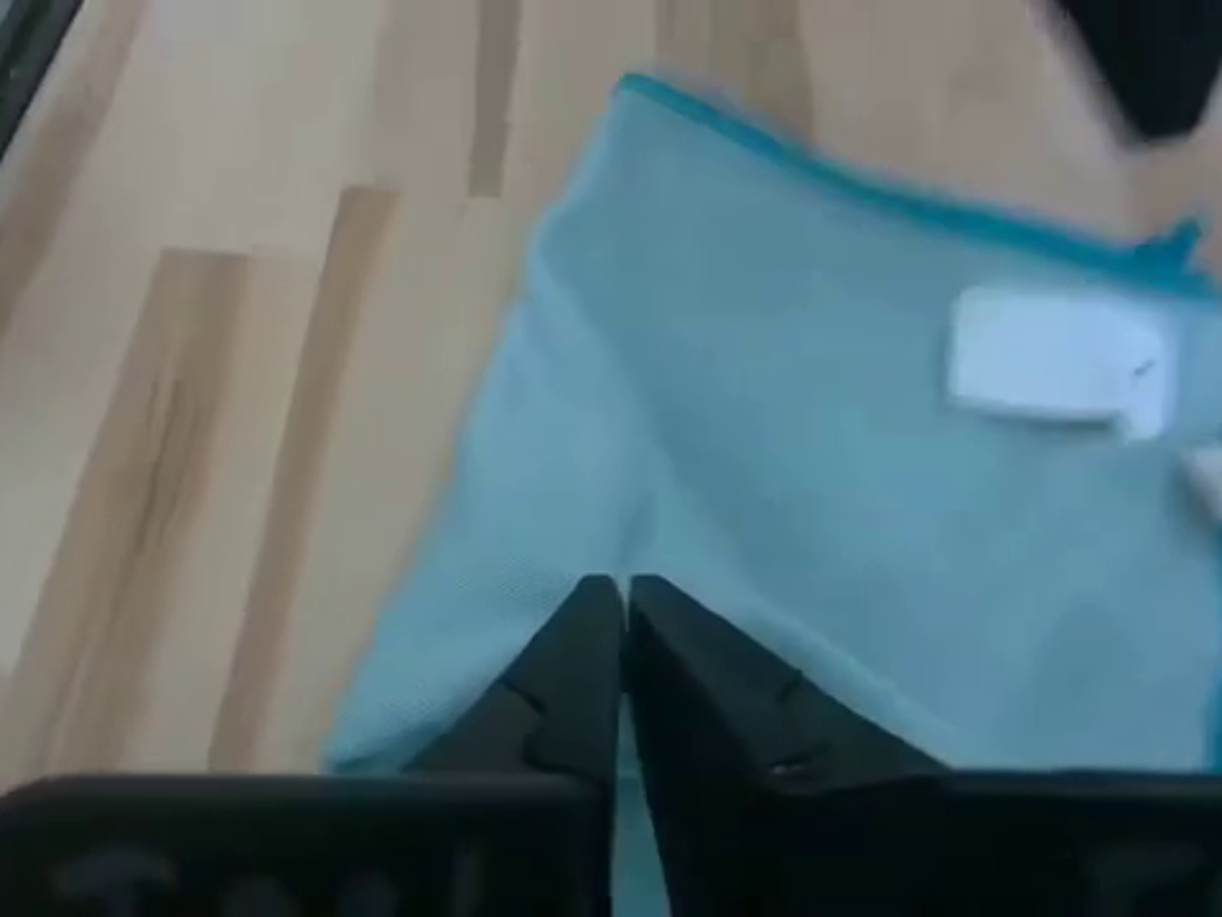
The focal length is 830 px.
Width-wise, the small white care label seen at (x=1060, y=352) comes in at 2.2 inches.
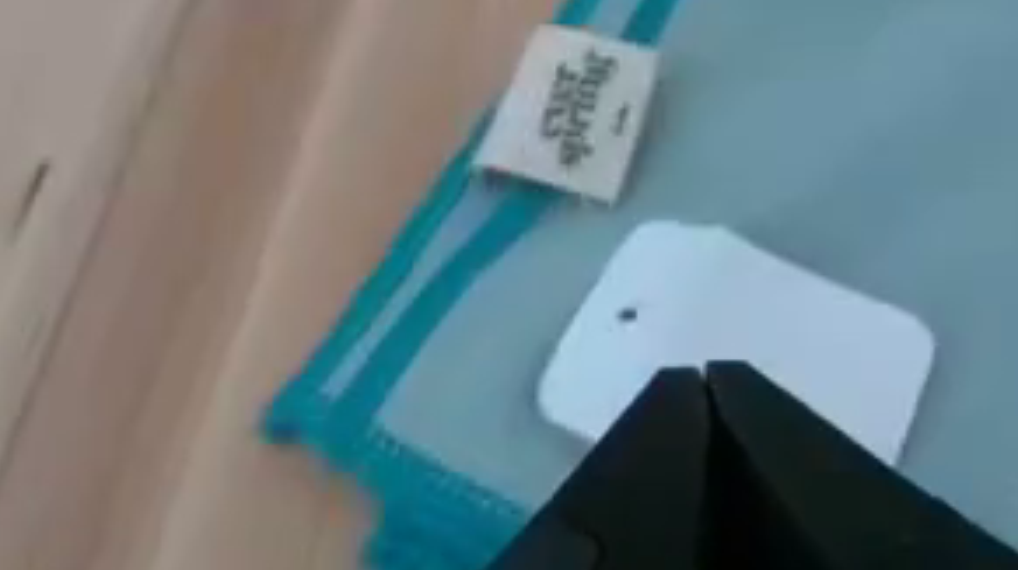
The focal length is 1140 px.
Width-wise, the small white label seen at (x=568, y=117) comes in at 0.9 inches.
